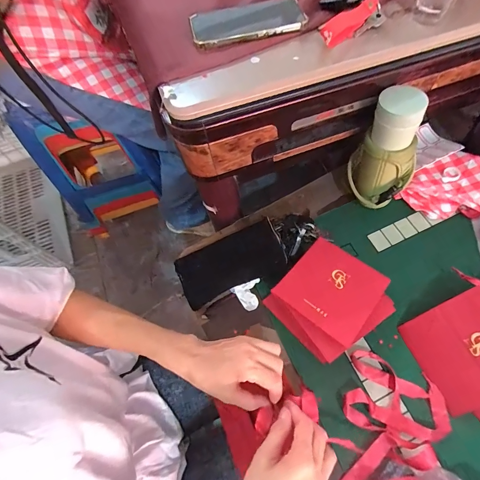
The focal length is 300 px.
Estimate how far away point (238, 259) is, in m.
0.53
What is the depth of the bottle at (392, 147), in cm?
51.4
